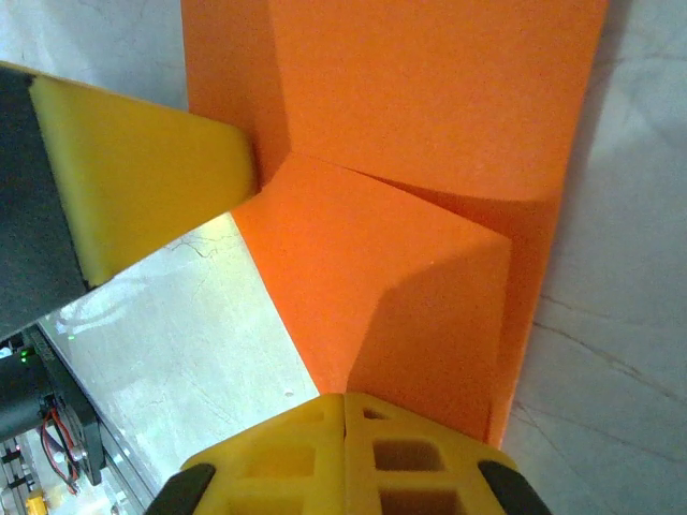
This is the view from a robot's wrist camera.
less depth (the paper located at column 429, row 161 vs the surface at column 260, row 347): The paper located at column 429, row 161.
the surface at column 267, row 65 camera distance: 3.2 in.
the surface at column 412, row 455 depth: 2.8 in.
range to the surface at column 307, row 202: 3.3 in.
